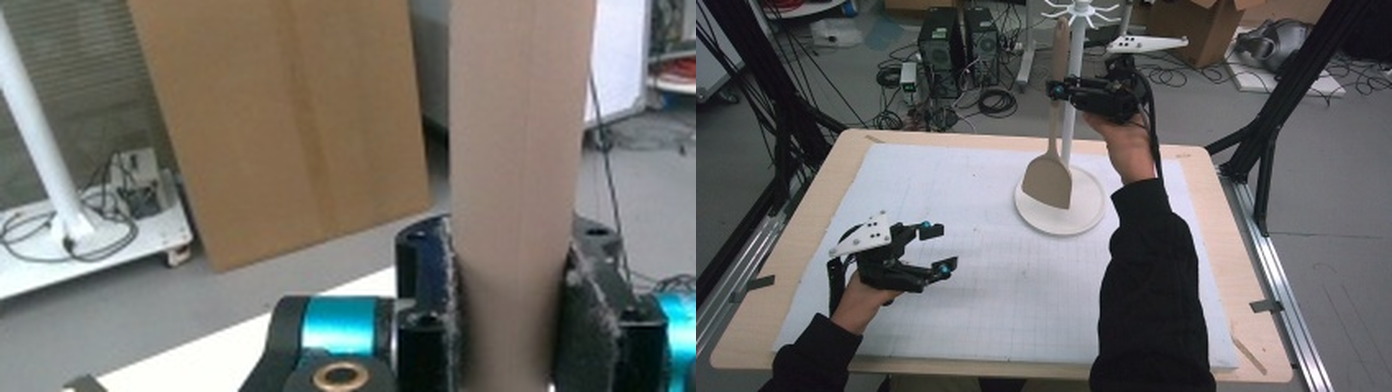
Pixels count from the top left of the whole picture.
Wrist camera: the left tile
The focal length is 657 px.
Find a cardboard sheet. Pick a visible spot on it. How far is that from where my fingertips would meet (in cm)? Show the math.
Where the fingertips would meet: pixel (486, 283), depth ≈ 11.2 cm
Cardboard sheet: pixel (276, 79), depth ≈ 187.8 cm
Ahead = object depth − fingertip depth = 187.8 − 11.2 = 176.6 cm
Right of the fingertips ≈ -46.3 cm
Down from the fingertips ≈ -48.2 cm
Straight-line distance = √(ahead² + right² + down²) = √(176.6² + (-46.3)² + (-48.2)²) = 188.8 cm
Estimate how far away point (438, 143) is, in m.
2.645
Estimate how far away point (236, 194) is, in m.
1.974
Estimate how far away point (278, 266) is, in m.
2.044
